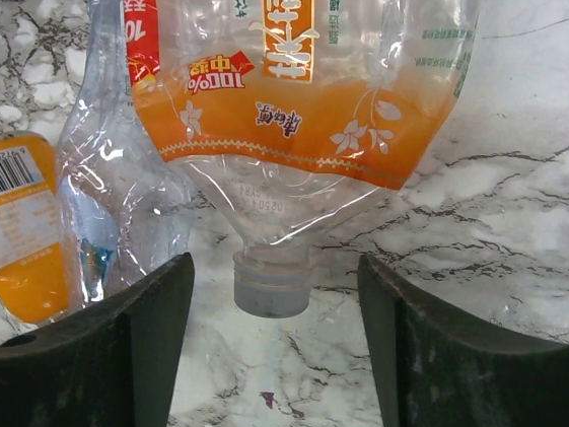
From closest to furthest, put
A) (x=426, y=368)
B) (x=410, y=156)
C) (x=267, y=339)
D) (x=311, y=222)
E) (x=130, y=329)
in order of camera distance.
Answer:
(x=426, y=368) → (x=130, y=329) → (x=410, y=156) → (x=311, y=222) → (x=267, y=339)

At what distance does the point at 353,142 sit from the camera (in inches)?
4.82

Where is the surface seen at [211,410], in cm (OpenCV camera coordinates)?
(-4.0, 10.9, 21.9)

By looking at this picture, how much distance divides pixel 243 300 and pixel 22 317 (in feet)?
0.428

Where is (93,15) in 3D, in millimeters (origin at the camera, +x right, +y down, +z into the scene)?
(-83, -86, 172)

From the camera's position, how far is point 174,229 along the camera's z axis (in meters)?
0.202

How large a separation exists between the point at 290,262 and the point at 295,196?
2.4 centimetres

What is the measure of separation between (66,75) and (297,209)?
0.177 m

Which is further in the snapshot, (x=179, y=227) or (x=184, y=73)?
(x=179, y=227)

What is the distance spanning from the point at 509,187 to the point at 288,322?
0.373ft

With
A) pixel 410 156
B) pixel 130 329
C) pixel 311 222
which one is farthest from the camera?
pixel 311 222

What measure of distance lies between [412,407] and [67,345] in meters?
0.069

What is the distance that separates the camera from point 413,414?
0.267 ft

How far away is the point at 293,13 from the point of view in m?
0.132

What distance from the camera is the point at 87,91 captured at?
175mm

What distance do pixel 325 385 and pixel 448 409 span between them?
0.452ft

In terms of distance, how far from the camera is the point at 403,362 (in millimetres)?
88

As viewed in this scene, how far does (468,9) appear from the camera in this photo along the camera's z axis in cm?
10.9

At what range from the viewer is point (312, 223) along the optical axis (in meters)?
0.142

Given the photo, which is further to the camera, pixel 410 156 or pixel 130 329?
pixel 410 156

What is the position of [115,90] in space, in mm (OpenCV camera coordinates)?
(-72, -52, 169)

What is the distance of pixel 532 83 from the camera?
143 millimetres

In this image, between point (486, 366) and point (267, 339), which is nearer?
point (486, 366)
